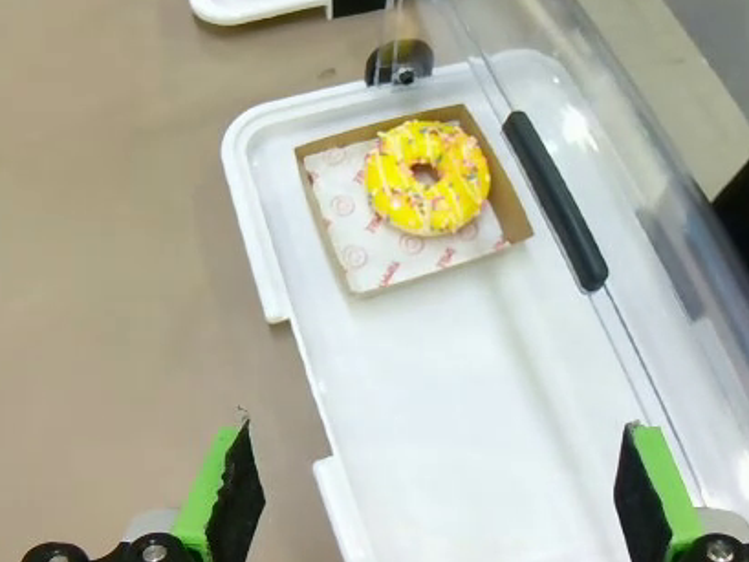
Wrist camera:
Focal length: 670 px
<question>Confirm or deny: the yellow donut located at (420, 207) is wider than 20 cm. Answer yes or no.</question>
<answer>no</answer>
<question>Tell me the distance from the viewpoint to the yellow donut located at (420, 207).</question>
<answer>48 cm</answer>
